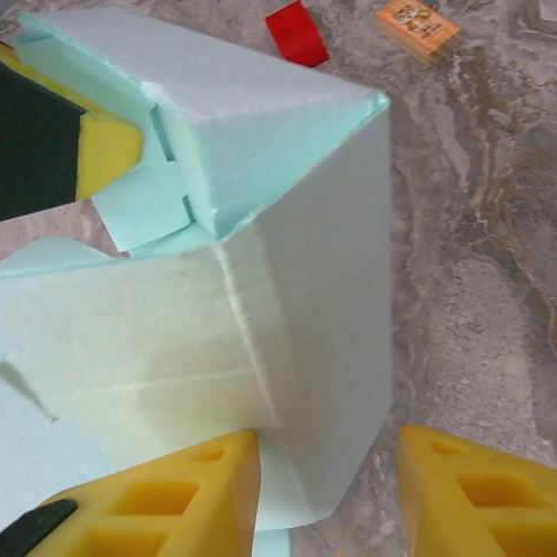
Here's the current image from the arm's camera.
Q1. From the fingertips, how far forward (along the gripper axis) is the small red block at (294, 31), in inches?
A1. roughly 12.5 in

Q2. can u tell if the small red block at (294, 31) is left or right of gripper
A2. left

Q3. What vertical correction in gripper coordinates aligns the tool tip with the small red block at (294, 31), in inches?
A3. up: 3.8 in

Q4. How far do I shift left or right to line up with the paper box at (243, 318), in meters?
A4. left: 0.015 m

